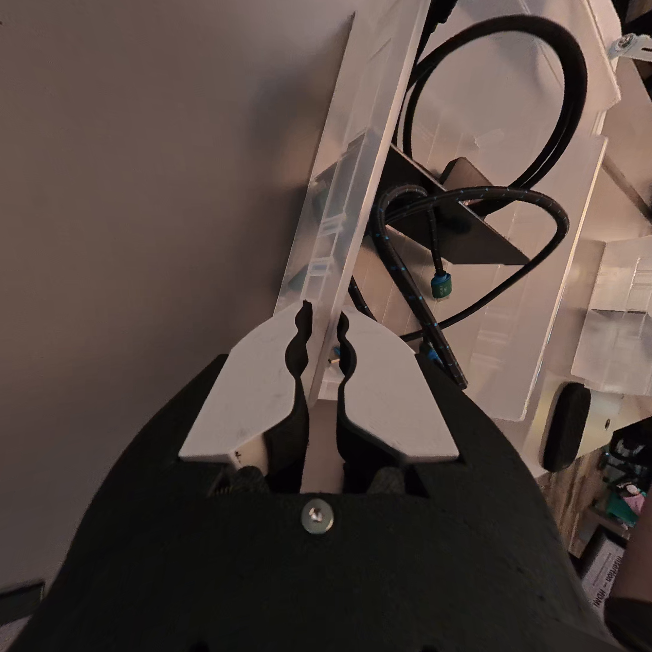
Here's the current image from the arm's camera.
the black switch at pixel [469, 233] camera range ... 0.203 metres.
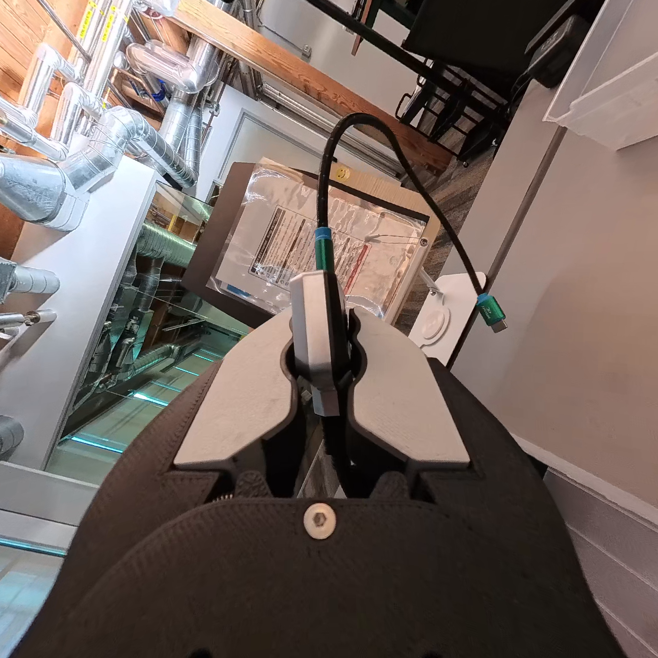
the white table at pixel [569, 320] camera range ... 0.314 metres.
